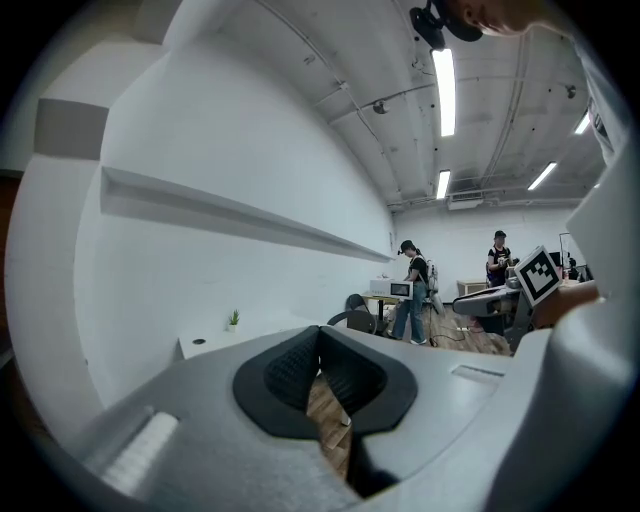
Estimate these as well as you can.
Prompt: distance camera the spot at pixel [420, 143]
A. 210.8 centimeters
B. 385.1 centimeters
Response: A

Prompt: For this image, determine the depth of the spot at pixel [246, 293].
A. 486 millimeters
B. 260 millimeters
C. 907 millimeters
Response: C

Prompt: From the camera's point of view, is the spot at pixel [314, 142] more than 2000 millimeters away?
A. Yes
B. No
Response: B

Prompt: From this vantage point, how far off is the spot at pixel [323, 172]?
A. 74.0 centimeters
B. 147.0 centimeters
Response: B

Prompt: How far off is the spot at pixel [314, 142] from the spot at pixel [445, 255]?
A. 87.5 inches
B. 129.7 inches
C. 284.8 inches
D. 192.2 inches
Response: D

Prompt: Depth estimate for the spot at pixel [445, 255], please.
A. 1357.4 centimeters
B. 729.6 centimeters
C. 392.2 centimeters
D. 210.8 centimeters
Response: C

